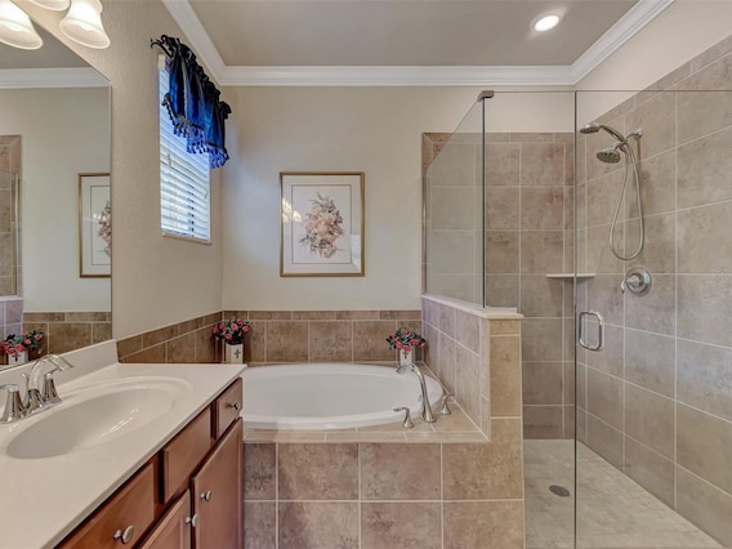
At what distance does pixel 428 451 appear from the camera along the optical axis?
1407 mm

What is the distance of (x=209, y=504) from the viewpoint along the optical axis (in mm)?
988

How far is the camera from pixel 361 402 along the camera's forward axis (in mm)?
2288

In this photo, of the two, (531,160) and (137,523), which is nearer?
(137,523)

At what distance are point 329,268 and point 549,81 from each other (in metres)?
2.17

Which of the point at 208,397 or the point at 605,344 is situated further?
the point at 605,344

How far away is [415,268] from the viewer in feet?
8.49

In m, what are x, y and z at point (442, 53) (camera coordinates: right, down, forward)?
(0.51, -1.51, 2.32)

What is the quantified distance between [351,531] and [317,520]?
15cm

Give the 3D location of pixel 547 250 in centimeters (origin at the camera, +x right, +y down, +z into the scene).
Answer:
(131, -17, 251)

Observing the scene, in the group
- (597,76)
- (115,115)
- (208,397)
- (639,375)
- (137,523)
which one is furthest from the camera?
(597,76)

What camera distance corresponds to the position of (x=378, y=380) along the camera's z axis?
2.30 m

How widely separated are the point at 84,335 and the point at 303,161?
1.82 metres

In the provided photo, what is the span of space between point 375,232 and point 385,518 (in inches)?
69.9

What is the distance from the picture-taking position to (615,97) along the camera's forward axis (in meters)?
2.02

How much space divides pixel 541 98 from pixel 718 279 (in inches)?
63.5

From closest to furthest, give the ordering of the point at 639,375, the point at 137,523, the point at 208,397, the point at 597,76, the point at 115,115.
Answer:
the point at 137,523 → the point at 208,397 → the point at 115,115 → the point at 639,375 → the point at 597,76

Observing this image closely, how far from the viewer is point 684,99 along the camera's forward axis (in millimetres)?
1691

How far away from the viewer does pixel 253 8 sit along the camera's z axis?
1851 mm

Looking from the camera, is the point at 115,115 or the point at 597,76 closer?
the point at 115,115

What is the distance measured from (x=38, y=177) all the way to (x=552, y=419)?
3.02 meters

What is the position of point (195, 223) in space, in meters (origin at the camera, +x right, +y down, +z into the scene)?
(-1.09, -0.32, 2.06)

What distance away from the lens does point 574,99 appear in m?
2.39
